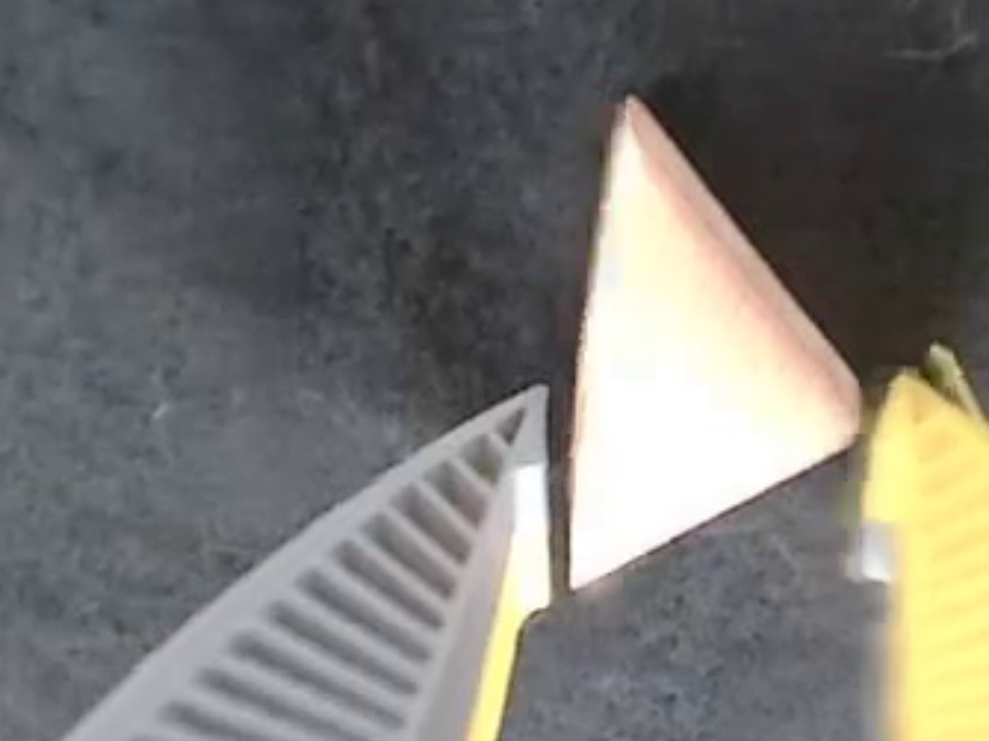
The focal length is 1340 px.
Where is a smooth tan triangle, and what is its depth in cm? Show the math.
Pixel: (718, 394)
Edge pixels: (583, 342), (842, 360)
Span in the image = √((842 − 583)² + (360 − 342)²) = 260 px
True span ≈ 2.2 cm
Distance from the camera = focal length × true span / span in the image = 1340 × 2.2 / 260 = 11.3 cm
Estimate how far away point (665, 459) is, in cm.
11.5
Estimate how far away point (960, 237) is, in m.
0.11
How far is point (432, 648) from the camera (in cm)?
9.3
